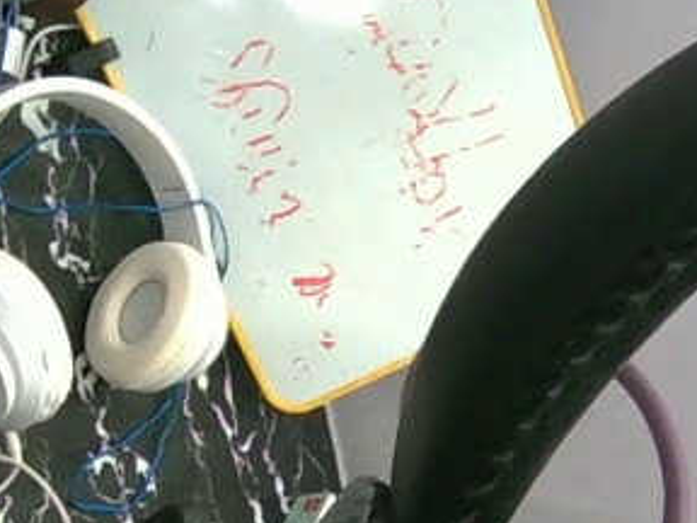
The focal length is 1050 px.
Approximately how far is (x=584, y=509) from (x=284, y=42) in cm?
41.8

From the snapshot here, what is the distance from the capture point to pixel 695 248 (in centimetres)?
8.8

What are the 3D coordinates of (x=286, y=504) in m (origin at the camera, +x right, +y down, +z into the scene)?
(-0.045, 0.183, 0.778)

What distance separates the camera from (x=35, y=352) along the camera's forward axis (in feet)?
1.661

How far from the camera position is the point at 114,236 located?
0.677 metres

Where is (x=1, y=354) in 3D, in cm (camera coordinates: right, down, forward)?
(-16.0, 4.4, 49.9)

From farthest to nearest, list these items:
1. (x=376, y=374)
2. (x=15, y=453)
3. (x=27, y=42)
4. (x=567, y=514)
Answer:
(x=567, y=514)
(x=376, y=374)
(x=27, y=42)
(x=15, y=453)

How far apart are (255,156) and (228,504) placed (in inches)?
9.38

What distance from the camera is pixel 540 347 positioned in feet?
0.308

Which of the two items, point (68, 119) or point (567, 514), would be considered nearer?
point (68, 119)

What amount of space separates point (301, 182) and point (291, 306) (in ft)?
0.279

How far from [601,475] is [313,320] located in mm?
260

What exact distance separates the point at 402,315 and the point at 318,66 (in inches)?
7.14

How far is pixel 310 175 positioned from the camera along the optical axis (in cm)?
70.7

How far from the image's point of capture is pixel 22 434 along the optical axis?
0.586 meters

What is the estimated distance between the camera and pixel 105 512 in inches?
24.59

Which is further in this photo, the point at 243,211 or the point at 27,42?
the point at 243,211

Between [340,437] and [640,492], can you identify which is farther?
[340,437]

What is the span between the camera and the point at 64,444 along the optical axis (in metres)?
0.609

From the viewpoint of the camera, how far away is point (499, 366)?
0.097 m

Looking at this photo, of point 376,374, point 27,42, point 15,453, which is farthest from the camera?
point 376,374

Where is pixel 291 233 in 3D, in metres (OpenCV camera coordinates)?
(-0.036, -0.017, 0.714)

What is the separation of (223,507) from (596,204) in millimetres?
653
